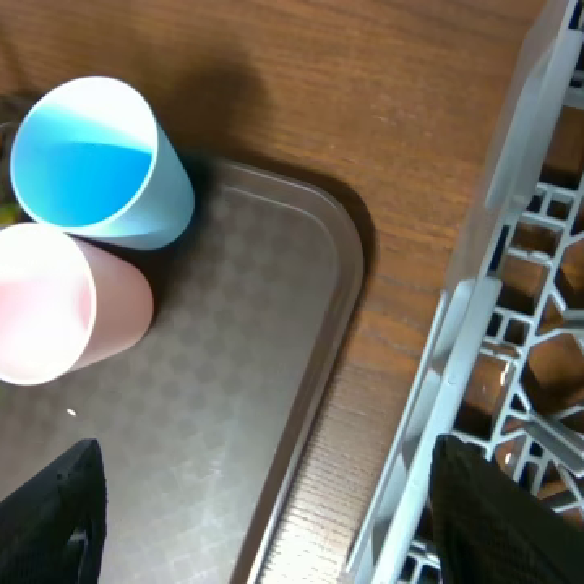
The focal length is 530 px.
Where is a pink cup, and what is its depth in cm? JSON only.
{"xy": [55, 299], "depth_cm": 28.7}
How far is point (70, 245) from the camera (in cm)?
25.2
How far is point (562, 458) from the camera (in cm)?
20.2
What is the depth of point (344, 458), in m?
0.297
